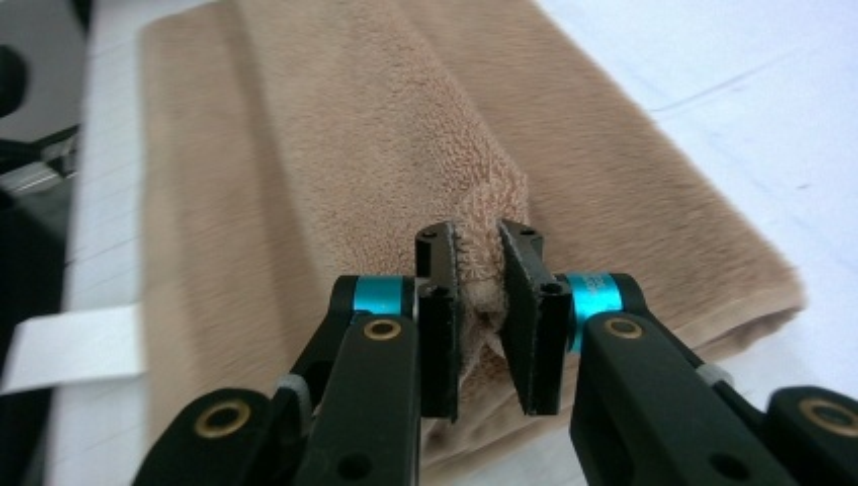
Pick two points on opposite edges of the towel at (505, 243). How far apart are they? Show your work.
Real span ≈ 25.3 cm
Edges: (142, 243), (767, 243)
Span in pixels = 767 - 142 = 625 px
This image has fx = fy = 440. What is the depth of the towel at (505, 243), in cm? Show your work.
Distance = focal length * real span / span in pixels = 440 * 25.3 / 625 = 17.8 cm
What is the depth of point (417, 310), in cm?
7.9
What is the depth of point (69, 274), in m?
0.217
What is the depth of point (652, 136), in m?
0.176
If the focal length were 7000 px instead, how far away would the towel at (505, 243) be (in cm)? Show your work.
Distance = focal length * real span / span in pixels = 7000 * 25.3 / 625 = 283.4 cm
